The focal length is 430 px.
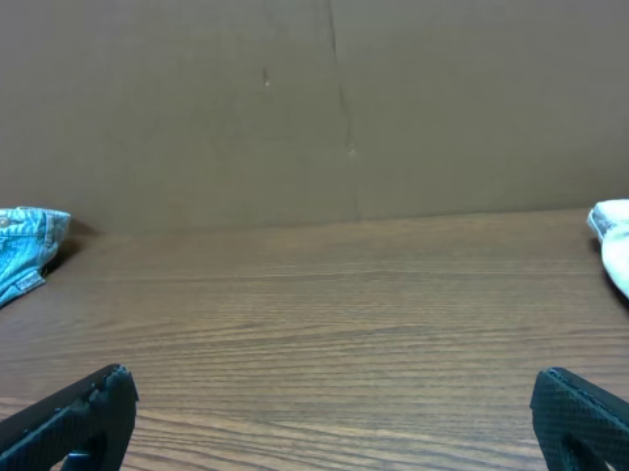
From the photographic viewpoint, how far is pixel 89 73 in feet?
2.06

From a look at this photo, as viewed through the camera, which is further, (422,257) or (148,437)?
(422,257)

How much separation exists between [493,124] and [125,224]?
0.62 metres

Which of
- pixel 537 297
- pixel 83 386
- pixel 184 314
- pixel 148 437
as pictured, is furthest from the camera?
pixel 184 314

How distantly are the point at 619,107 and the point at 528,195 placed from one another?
145mm

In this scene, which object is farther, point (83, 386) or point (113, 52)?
point (113, 52)

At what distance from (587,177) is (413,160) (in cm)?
22.7

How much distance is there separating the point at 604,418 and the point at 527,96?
20.77 inches

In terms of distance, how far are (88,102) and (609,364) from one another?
28.65 inches

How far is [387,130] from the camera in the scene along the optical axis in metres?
0.57

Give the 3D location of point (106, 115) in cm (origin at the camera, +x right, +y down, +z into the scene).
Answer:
(-31.6, -18.3, 65.8)

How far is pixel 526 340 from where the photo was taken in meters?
0.35

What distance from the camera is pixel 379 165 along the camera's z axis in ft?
1.96

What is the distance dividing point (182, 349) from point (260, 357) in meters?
0.09

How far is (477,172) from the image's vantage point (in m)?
0.57

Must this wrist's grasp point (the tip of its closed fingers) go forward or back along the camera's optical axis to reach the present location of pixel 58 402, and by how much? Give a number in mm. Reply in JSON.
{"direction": "back", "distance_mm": 21}

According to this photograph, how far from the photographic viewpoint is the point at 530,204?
573 millimetres

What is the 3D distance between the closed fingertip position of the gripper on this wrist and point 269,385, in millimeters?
290

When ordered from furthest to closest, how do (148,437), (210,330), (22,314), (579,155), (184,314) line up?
(22,314)
(579,155)
(184,314)
(210,330)
(148,437)

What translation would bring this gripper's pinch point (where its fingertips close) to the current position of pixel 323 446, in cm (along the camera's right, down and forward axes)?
(0.2, 11.5, 20.5)

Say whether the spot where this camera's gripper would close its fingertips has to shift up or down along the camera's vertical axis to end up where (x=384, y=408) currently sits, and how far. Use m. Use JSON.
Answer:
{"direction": "down", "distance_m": 0.097}

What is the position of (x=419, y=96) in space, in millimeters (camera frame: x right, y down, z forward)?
(136, -179, 537)

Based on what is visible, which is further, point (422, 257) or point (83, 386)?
point (422, 257)

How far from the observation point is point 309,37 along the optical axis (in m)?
0.53

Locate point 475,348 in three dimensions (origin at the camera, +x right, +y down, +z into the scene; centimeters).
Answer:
(13.8, 9.7, 35.8)

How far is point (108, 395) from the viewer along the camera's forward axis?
0.09 m

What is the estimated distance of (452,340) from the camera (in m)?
0.37
